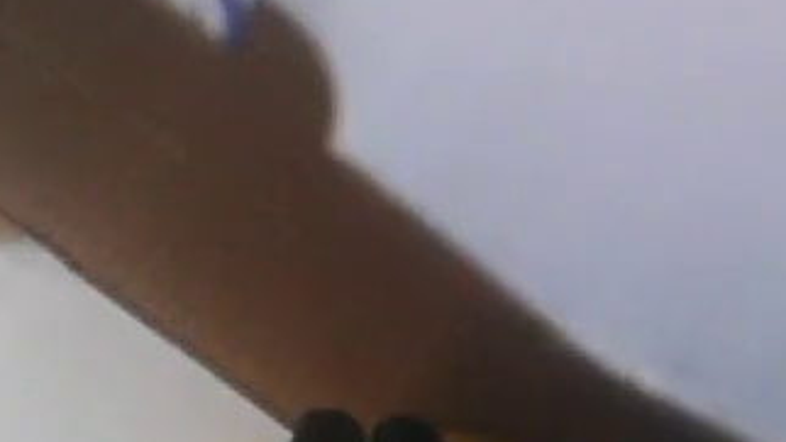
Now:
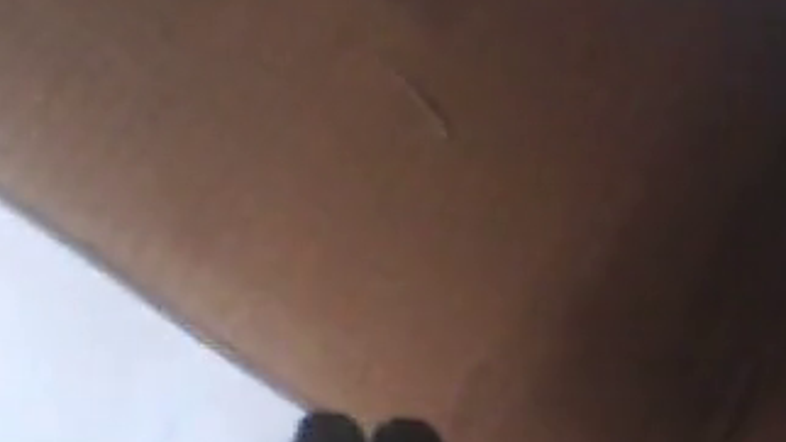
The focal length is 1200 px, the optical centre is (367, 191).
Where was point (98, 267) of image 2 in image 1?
[259, 410]
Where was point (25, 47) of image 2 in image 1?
[204, 223]
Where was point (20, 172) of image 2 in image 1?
[198, 329]
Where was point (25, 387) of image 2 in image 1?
out of view
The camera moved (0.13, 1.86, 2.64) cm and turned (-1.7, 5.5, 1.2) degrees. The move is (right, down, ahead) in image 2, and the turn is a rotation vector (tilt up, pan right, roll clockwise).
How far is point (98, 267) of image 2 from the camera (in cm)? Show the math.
In image 1: (259, 410)
Lens distortion: small
Corrected for the turn = (259, 410) rotated by (1.7, -5.5, -1.2) degrees = (147, 379)
Shift in y = 379 - 267 = 112 px
Pixels from centre = 379 - 191 = 188 px
Depth = (focal length · move down - pixels from centre · move ahead) / shift = (1200 · 1.86 - 188 · 2.64) / 112 = (2232 - 496.32) / 112 = 1735.68 / 112 = 15.5 cm
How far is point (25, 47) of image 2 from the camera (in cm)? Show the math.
In image 1: (204, 223)
Lens distortion: small
Corrected for the turn = (204, 223) rotated by (1.7, -5.5, -1.2) degrees = (85, 192)
Shift in y = 192 - 47 = 145 px
Pixels from centre = 192 - 191 = 1 px
Depth = (focal length · move down - pixels from centre · move ahead) / shift = (1200 · 1.86 - 1 · 2.64) / 145 = (2232 - 2.64) / 145 = 2229.36 / 145 = 15.4 cm
